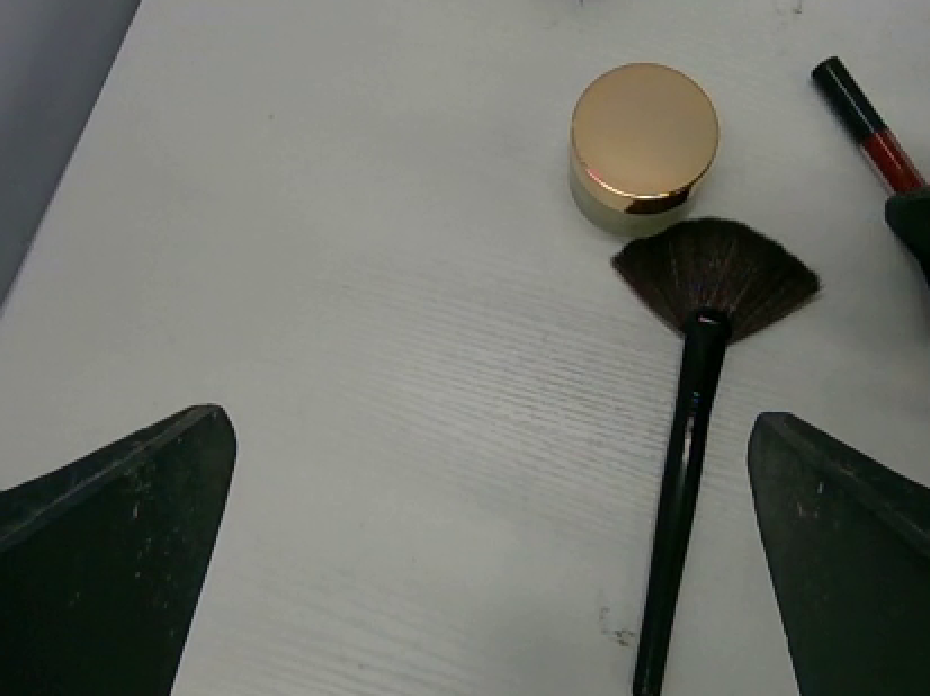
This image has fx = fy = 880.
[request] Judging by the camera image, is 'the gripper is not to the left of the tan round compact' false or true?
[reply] false
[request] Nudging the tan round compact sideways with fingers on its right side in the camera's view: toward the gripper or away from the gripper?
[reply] toward the gripper
